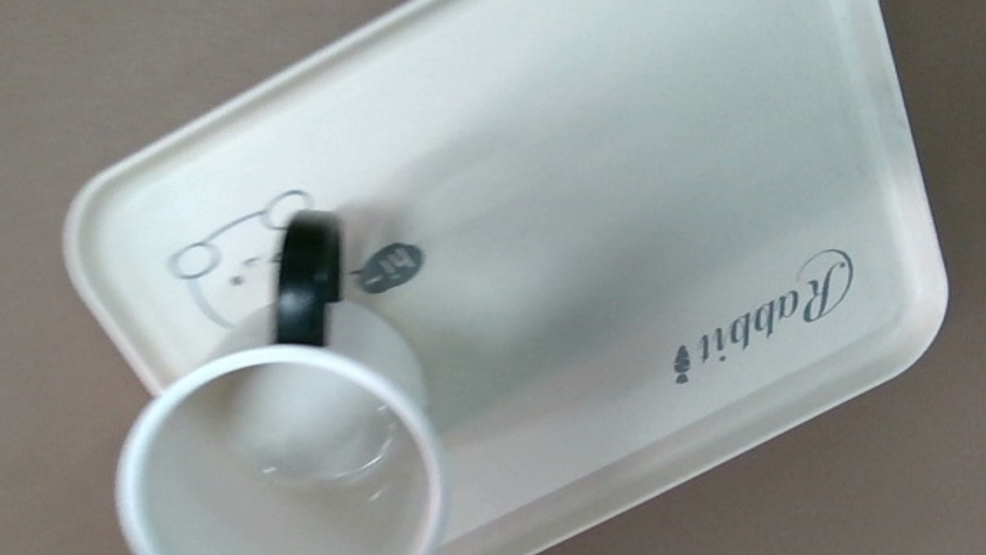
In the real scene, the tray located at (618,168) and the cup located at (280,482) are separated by 0.188 m, point to point.
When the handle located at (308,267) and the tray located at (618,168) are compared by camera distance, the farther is the tray.
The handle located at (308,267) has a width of 0.018 m.
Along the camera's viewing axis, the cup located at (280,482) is 0.285 m out.
